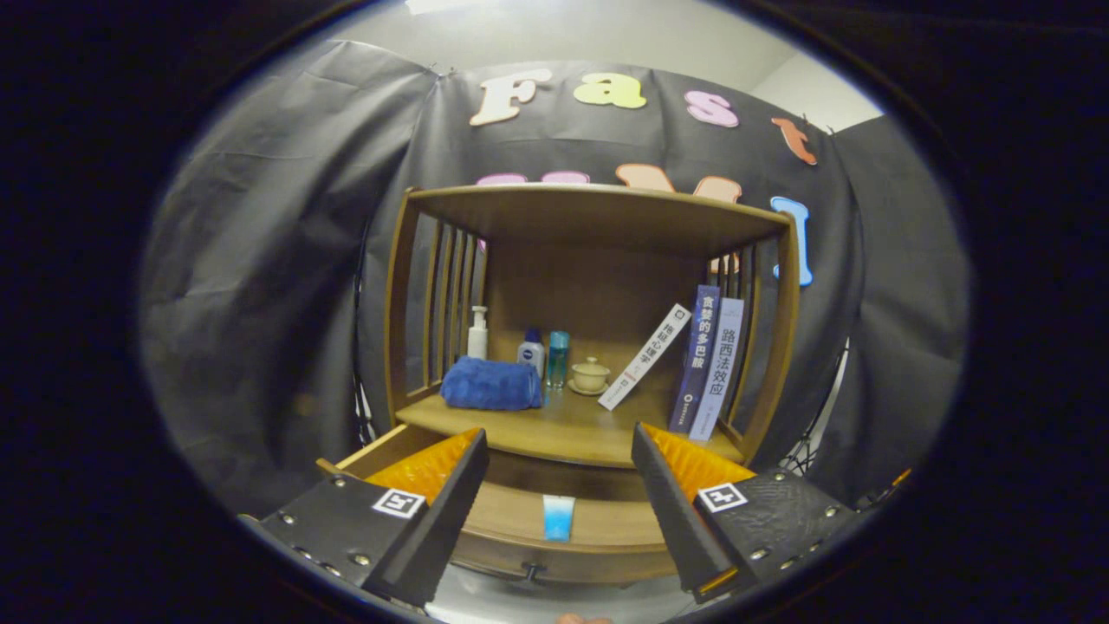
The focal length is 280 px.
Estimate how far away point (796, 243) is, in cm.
26.5
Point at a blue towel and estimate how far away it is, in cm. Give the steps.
Position in the image: (487, 384)
Opposite edges: (443, 380), (541, 389)
Size in the image = √((541 - 443)² + (389 - 380)²) = 98 px
True size ≈ 16.3 cm
Depth = focal length · true size / size in the image = 280 · 16.3 / 98 = 46.6 cm
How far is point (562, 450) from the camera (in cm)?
34.5
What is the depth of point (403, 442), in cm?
35.3
